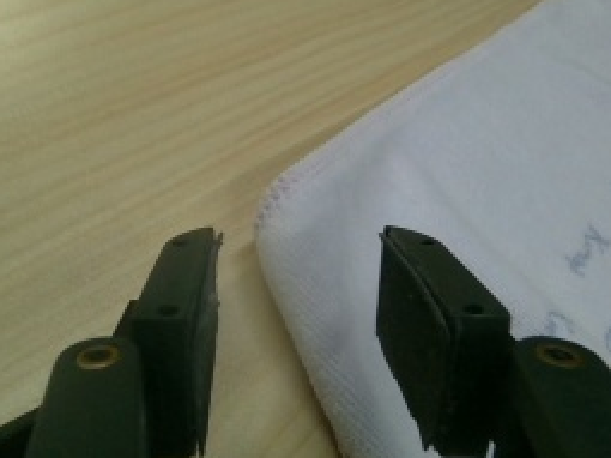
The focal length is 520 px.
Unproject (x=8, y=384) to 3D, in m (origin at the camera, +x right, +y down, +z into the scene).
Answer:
(-0.062, 0.033, 0.101)

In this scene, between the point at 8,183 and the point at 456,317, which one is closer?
the point at 456,317

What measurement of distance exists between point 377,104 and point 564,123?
3.30 inches

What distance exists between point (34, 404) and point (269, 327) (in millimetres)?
54

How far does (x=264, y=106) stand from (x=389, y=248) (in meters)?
0.095

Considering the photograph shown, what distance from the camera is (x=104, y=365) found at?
65 mm

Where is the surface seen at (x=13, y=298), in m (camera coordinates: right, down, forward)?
(-0.066, 0.016, 0.110)

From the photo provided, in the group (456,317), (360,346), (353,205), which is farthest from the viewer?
(353,205)

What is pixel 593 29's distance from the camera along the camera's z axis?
0.279 meters

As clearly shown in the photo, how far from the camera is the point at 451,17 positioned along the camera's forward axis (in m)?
0.251

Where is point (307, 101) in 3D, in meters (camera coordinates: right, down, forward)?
(0.000, -0.044, 0.183)

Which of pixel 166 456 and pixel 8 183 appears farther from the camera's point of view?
pixel 8 183

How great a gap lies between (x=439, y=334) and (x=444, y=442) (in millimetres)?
16

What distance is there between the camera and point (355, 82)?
0.198 metres

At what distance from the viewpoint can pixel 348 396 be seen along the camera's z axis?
103mm

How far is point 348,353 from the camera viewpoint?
0.110 metres

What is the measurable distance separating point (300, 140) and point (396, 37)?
84mm

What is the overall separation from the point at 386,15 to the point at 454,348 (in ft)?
0.633

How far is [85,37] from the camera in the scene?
15.9cm

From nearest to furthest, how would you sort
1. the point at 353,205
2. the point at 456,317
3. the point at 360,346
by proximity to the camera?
the point at 456,317 → the point at 360,346 → the point at 353,205

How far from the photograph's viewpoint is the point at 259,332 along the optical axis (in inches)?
4.93

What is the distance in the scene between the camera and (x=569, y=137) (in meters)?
0.220
